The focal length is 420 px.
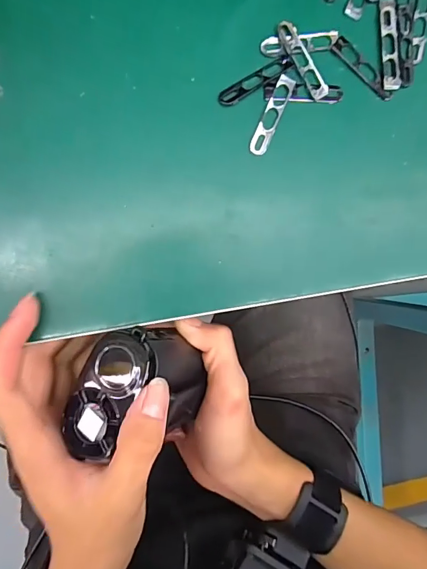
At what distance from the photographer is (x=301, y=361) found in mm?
404

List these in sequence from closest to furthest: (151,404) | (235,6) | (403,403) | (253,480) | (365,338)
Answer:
(151,404)
(235,6)
(253,480)
(365,338)
(403,403)

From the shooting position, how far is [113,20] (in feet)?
0.703

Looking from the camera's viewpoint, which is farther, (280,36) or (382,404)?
(382,404)

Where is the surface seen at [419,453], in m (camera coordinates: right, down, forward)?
(0.504, 0.414, 1.016)

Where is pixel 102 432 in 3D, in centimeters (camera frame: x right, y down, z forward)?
(-5.6, 7.4, 20.8)

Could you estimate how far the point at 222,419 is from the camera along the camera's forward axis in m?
0.240

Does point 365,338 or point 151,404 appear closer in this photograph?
point 151,404

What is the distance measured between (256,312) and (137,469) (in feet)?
0.825

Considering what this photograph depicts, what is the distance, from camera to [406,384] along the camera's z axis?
1.011 meters

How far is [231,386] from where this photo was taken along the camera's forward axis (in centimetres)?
24.1

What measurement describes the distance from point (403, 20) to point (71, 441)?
29.1cm

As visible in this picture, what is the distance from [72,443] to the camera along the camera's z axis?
21.5 cm

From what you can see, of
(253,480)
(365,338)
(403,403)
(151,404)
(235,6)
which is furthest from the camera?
(403,403)

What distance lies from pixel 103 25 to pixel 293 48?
10.0 centimetres

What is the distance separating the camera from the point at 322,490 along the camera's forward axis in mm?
264

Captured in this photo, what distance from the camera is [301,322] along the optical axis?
0.414m

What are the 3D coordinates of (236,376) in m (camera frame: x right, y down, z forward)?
(0.014, 0.054, 0.244)

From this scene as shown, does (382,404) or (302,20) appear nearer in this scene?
(302,20)

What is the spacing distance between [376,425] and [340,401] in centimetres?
59.1

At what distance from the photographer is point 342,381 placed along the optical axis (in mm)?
406

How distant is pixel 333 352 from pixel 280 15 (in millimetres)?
295

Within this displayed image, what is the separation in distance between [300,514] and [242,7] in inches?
11.66
